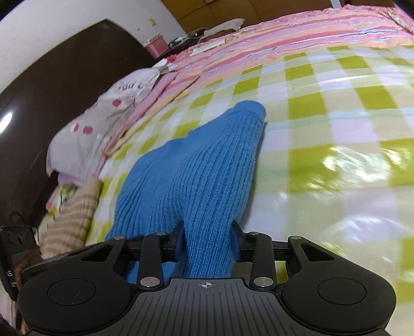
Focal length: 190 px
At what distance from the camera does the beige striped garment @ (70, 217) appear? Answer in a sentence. Judging by eye, the beige striped garment @ (70, 217) is 383 mm from the camera.
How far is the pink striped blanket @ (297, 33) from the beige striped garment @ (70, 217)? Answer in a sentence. Going straight from the pink striped blanket @ (297, 33) to the beige striped garment @ (70, 217) covers 854 mm.
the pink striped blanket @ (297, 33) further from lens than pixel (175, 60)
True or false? False.
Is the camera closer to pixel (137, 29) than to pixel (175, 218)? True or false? False.
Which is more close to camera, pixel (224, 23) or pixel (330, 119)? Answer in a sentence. In the depth comparison of pixel (224, 23) and pixel (330, 119), the closer one is pixel (330, 119).
